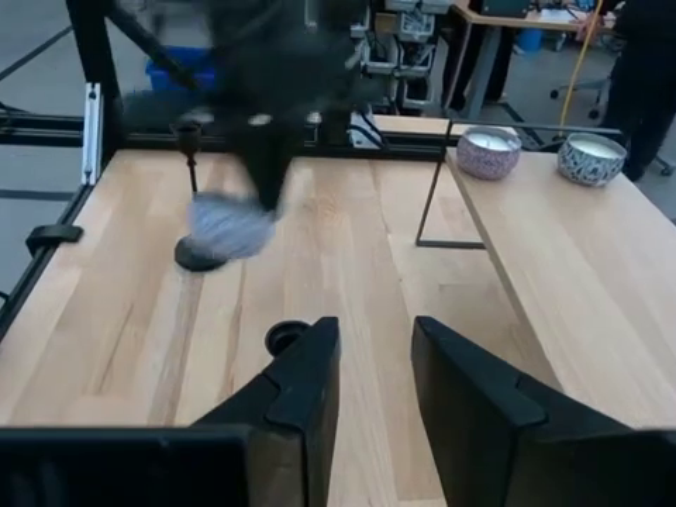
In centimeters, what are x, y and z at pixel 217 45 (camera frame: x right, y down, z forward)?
(-7.7, -13.2, 28.8)

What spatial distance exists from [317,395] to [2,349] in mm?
498

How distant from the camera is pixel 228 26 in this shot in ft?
0.91

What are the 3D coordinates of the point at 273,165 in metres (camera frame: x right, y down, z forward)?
(-0.045, -0.061, 0.318)

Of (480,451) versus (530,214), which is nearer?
(480,451)

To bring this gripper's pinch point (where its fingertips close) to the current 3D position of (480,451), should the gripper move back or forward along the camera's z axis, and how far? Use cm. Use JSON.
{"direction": "back", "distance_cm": 4.1}

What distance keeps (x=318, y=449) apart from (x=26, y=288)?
55.5 centimetres

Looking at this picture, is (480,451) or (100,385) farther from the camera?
(100,385)

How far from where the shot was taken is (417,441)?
405mm

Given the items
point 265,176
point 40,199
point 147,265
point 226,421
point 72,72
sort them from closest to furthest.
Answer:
point 226,421 → point 265,176 → point 147,265 → point 40,199 → point 72,72

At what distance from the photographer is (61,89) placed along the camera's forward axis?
3.07m

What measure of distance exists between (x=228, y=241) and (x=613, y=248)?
13.19 inches

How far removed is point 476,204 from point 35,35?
4.72m

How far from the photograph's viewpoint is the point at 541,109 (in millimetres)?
3493

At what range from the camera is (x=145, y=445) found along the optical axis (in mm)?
34

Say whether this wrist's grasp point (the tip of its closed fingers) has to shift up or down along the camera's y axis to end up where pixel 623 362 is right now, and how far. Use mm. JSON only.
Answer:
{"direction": "down", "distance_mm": 54}

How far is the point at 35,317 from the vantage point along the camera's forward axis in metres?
0.47

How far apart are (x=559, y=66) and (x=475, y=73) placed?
7.524 ft

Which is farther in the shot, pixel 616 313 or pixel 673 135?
pixel 673 135

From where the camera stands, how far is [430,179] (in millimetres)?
768

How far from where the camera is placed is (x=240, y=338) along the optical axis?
47.5cm

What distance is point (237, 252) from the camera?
1.054ft

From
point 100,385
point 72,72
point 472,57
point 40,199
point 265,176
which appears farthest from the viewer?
point 72,72

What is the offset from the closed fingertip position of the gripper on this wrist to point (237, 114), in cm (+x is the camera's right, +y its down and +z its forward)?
(-7.3, -10.8, 18.2)

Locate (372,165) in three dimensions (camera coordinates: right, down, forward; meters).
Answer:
(0.059, -0.152, 0.791)

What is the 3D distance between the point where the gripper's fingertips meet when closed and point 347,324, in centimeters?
39.9

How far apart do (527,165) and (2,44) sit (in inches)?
179.69
